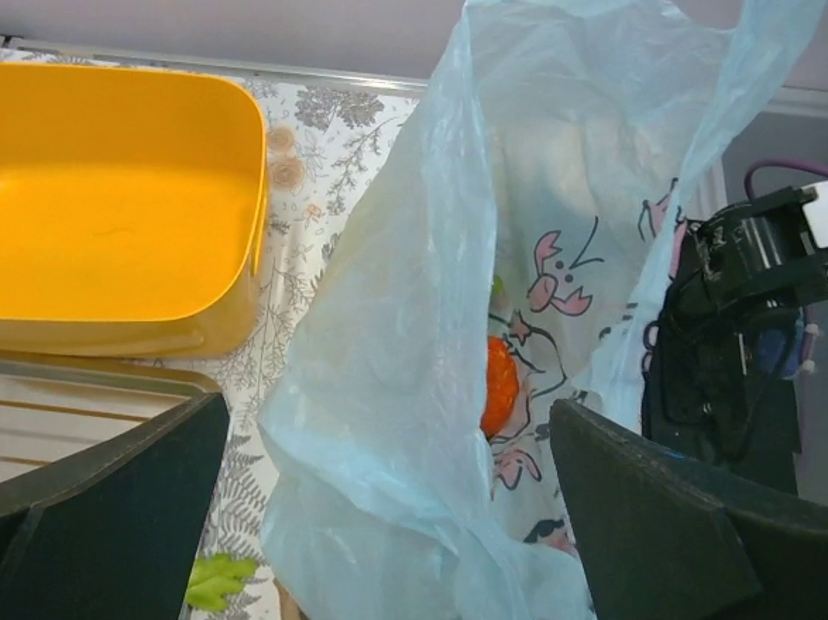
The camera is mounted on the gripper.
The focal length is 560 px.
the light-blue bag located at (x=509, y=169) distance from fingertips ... 30 centimetres
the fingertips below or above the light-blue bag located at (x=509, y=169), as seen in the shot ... below
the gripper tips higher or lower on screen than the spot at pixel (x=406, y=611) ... higher
